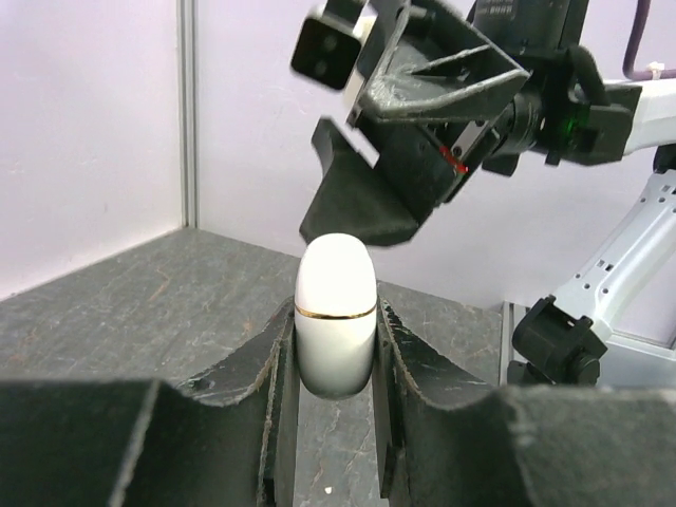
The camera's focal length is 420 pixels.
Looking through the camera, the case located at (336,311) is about 10.4 centimeters away.
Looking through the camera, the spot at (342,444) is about 44.6 centimeters away.
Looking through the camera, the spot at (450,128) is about 22.5 centimeters away.
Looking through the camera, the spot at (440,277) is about 81.5 centimeters away.
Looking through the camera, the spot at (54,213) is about 68.1 centimeters away.
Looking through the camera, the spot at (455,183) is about 22.2 centimeters away.
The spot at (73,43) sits 63.9 centimeters from the camera.
